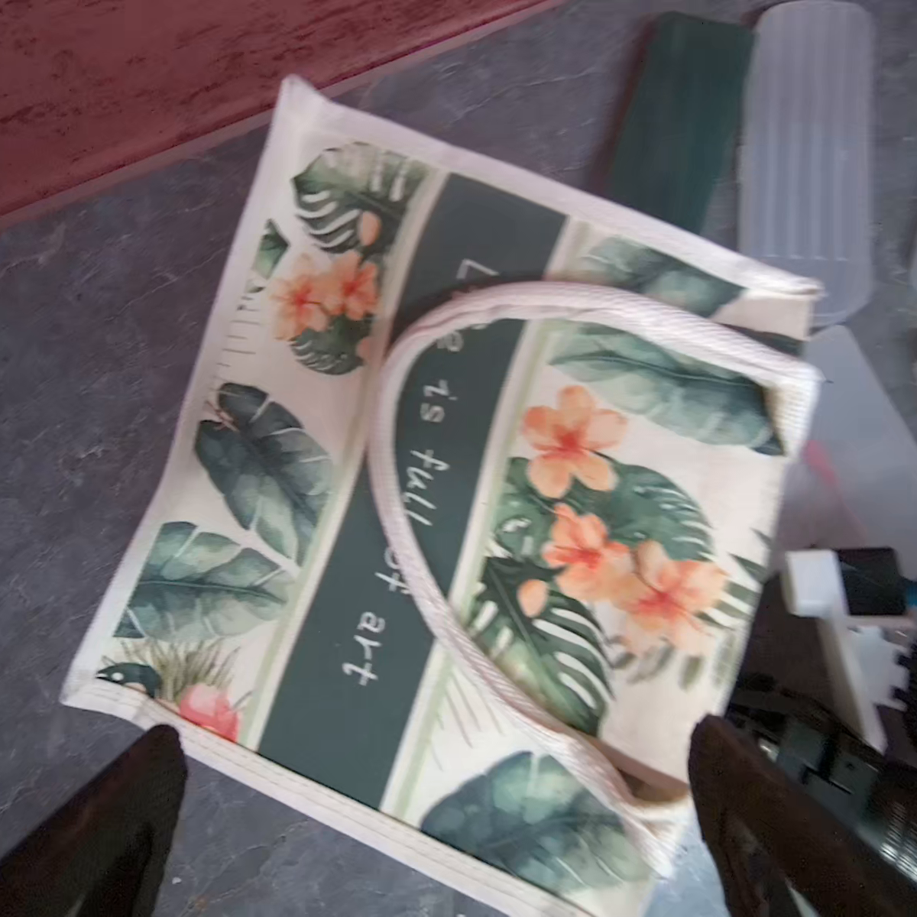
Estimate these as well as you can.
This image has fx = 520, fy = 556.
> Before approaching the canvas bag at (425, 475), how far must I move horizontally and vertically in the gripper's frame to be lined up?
Left by 0.5 centimetres, down by 2.4 centimetres
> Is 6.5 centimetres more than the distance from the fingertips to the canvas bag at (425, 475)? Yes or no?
No
